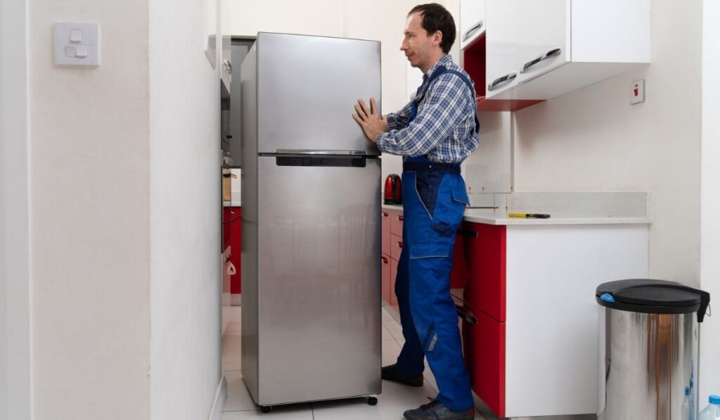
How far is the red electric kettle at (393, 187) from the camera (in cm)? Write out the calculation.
Endpoints: (392, 173), (392, 204)
Real span ≈ 23.4 cm
Span in pixels = 204 − 173 = 31 px
Focal length ≈ 580 px
Distance from the camera = focal length × real span / span in pixels = 580 × 23.4 / 31 = 437.8 cm
